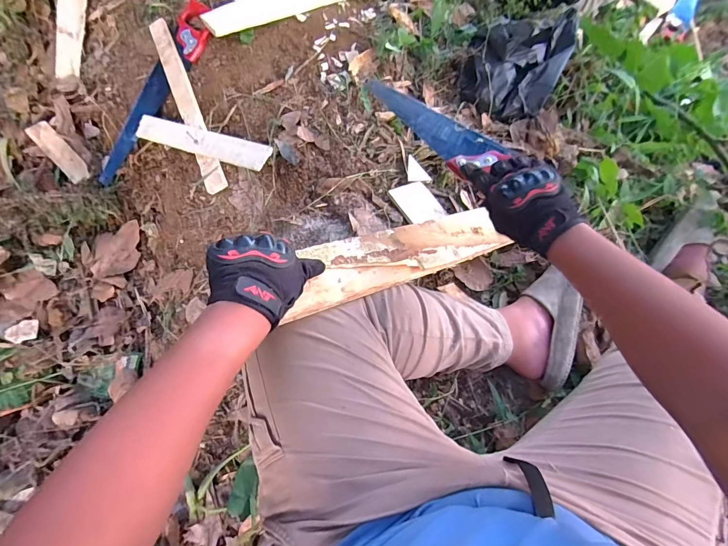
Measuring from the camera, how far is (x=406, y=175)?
2.806 ft

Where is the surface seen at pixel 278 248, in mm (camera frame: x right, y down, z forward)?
(-94, -26, 421)

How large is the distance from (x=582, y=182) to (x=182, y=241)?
0.90m

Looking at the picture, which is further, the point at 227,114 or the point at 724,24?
the point at 724,24

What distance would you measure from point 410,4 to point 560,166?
25.37 inches

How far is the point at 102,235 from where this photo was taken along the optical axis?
894mm

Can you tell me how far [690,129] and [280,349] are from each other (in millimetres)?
1158

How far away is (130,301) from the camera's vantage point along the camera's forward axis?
32.75 inches

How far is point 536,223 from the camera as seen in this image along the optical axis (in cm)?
49.0

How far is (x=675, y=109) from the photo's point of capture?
1018 mm

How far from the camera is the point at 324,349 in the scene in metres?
0.47

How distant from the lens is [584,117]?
1.03 meters

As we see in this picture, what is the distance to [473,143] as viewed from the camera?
0.65 meters

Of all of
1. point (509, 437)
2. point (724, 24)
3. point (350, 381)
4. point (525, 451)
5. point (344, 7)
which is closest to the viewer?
point (350, 381)

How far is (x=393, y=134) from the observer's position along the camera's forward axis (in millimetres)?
873

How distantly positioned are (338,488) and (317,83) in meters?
0.80

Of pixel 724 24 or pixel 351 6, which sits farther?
pixel 724 24

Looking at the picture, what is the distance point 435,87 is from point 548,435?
2.697 feet

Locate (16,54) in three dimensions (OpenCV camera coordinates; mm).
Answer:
(-968, -610, 1067)

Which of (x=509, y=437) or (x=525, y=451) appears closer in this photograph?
(x=525, y=451)

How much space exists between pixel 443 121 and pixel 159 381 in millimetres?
617

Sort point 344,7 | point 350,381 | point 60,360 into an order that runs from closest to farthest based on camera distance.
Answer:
1. point 350,381
2. point 60,360
3. point 344,7

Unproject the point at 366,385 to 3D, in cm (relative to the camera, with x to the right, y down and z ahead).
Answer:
(0.3, 13.9, 47.5)
